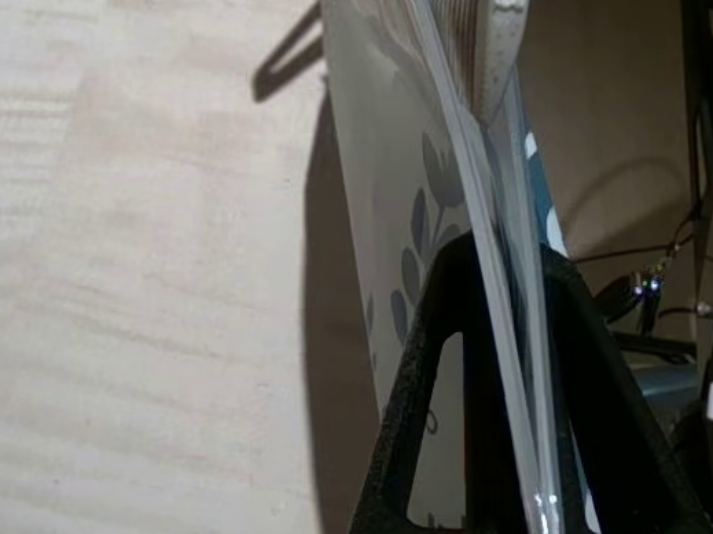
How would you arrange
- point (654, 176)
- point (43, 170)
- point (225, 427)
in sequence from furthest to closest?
point (654, 176) → point (43, 170) → point (225, 427)

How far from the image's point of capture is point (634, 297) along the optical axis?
62.0cm

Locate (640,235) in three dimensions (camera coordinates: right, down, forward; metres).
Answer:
(0.424, -0.047, 1.305)

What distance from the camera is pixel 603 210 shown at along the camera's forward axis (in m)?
1.317

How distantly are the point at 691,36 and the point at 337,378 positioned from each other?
17.53 inches

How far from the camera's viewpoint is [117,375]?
0.259 m

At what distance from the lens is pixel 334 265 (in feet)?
0.945

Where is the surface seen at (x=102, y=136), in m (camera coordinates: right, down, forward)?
(-0.083, -0.043, 0.304)

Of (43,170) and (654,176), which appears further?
(654,176)

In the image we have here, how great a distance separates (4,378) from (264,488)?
3.10 inches

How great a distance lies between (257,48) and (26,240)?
11.0 cm

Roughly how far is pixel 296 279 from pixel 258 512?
75mm

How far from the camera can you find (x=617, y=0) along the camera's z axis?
61.87 inches

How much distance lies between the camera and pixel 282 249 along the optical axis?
289 millimetres

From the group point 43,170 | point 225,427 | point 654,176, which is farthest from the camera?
point 654,176

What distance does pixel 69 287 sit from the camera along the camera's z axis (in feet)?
0.894

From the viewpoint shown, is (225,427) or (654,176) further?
(654,176)

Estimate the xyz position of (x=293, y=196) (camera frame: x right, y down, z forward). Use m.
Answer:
(-0.020, -0.023, 0.301)

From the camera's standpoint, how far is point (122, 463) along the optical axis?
246 mm

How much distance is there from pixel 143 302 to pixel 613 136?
124.0 centimetres

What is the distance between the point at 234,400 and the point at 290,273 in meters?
0.046

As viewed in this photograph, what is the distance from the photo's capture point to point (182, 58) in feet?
1.071

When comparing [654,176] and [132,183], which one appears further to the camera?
[654,176]
